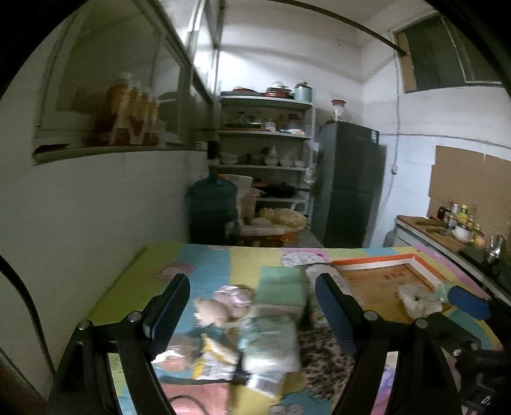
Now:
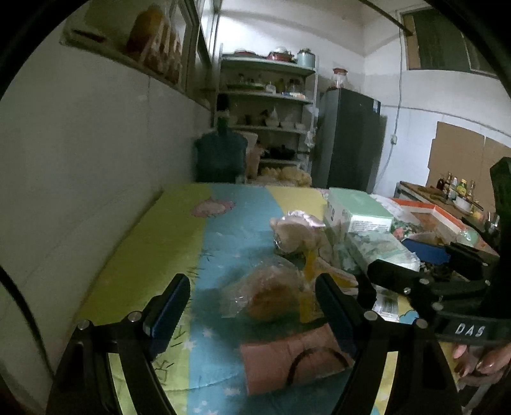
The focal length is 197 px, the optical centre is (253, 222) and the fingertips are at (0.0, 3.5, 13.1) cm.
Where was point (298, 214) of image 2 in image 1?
[226, 291]
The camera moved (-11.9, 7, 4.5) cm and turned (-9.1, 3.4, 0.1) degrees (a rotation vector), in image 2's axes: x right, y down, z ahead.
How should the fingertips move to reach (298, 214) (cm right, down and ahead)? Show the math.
Match in image 1: (226, 291)
Lens distortion: small
Corrected for the turn = (226, 291) rotated by (9.1, -3.4, -0.1) degrees = (215, 258)
Parallax in x = 215 - 298 = -83 px
Pixels from centre = 215 - 253 = -38 px
Depth = (focal length × move right - pixels from centre × move ahead) / parallax = (197 × (-11.9) - (-38) × 4.5) / (-83) = (-2344.3 - (-171)) / (-83) = -2173.3 / (-83) = 26.2 cm
Right of the camera = (x - centre x) × depth / focal length = (298 - 253) × 26.2 / 197 = 6.0 cm
Down from the camera = (y - centre y) × depth / focal length = (214 - 222) × 26.2 / 197 = -1.1 cm
Offset = (right, down, depth) - fingertips = (6.0, -1.1, 26.2) - (0.0, 3.5, 13.1) = (6.0, -4.6, 13.1) cm
If I closed now, would that point be between the fingertips? no
